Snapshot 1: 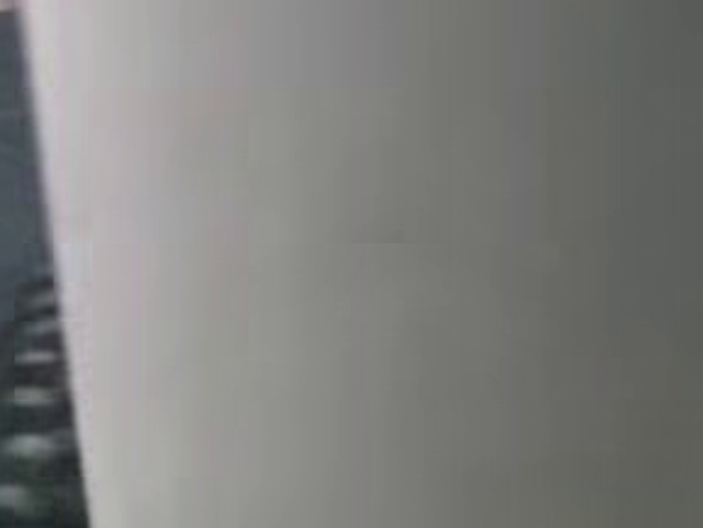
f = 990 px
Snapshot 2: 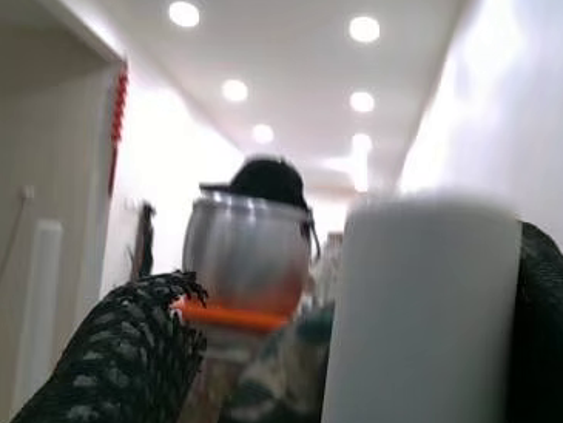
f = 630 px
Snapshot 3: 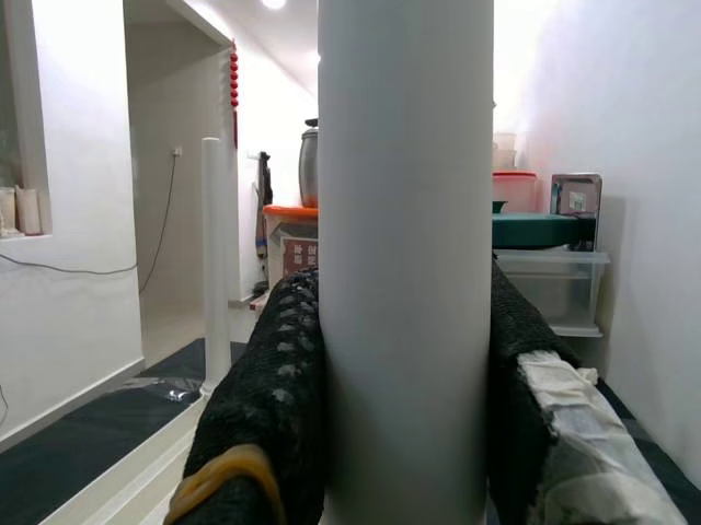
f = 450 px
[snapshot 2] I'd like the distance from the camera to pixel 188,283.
Roughly 101 millimetres.

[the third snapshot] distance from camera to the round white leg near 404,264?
That's 62 millimetres.

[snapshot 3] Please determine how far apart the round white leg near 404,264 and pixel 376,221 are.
Best guess: 7 millimetres.

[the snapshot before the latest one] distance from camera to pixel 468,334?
That's 78 millimetres.

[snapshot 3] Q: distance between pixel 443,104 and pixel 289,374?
42 millimetres

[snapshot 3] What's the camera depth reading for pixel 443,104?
61 millimetres.

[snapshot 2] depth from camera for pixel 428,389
Its depth is about 78 millimetres.

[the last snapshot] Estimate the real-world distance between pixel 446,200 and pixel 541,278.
Roughly 829 millimetres in a straight line.

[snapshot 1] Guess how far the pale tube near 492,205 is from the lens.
42 millimetres or so.

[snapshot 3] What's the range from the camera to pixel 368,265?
The camera is 63 millimetres from pixel 368,265.

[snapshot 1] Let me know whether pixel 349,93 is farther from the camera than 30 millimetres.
Yes.

